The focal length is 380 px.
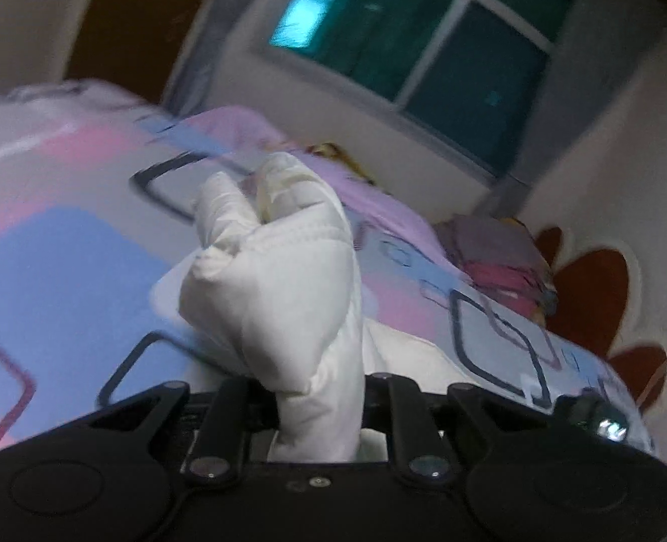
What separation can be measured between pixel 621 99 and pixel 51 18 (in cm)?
347.8

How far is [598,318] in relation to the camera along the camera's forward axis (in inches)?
53.11

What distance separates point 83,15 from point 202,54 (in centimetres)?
95.8

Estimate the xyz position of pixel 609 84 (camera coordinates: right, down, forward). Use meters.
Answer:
(1.623, -1.080, 1.528)

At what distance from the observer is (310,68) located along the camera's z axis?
1.737 metres

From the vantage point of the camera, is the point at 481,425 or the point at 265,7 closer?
the point at 481,425

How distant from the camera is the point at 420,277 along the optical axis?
28.59 inches

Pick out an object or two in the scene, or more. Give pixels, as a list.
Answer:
- blanket (279,281)

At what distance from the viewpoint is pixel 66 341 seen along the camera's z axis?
24.3 centimetres

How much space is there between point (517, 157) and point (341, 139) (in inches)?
38.74

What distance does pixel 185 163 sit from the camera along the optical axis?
0.592 meters

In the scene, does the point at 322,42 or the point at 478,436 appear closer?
the point at 478,436

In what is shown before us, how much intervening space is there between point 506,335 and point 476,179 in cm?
149.6

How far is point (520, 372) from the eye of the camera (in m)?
0.627

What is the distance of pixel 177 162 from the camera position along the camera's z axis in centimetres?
57.7

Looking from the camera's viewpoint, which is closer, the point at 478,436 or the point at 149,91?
the point at 478,436

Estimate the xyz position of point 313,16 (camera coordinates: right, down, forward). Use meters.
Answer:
(-0.095, -1.342, 1.642)

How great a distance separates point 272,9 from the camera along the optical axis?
1581 mm
